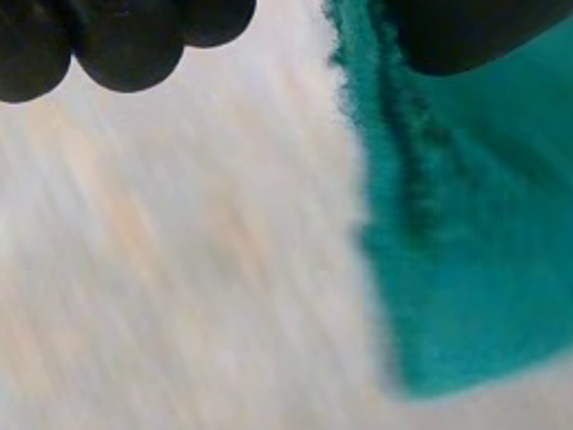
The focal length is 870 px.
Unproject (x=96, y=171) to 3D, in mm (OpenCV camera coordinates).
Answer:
(-120, -27, 542)

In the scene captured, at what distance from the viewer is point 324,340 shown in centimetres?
54.3

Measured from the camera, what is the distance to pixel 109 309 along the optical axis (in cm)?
53.7

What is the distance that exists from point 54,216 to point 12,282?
0.048 m

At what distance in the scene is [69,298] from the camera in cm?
53.6

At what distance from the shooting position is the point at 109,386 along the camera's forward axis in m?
0.533

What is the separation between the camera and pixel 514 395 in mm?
547

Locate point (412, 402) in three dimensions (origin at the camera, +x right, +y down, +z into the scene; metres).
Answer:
(0.074, 0.110, 0.542)

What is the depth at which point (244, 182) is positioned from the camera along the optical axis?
54.6 cm

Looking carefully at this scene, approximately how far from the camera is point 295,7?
0.557 metres

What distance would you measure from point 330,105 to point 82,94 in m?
0.159

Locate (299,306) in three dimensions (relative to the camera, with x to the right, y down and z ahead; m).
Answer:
(0.007, 0.055, 0.543)

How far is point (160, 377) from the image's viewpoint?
1.757 feet

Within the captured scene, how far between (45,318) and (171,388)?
88mm

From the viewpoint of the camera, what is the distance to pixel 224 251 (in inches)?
21.39
